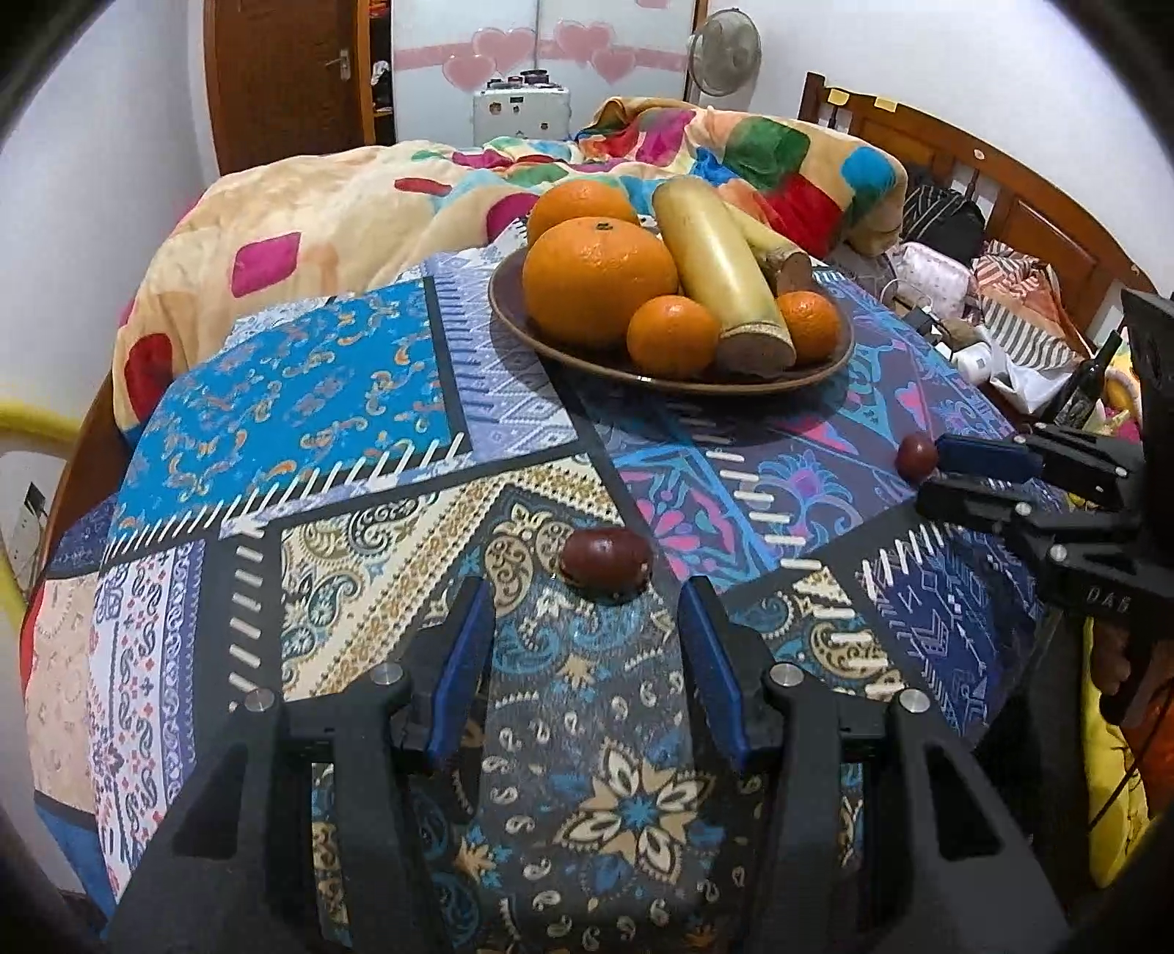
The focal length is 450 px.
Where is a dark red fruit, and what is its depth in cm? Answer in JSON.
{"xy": [607, 563], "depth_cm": 12.3}
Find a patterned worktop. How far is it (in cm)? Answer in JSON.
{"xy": [329, 412], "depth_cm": 17.8}
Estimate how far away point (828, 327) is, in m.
0.173
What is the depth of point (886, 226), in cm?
58.1
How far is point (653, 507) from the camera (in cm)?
15.0
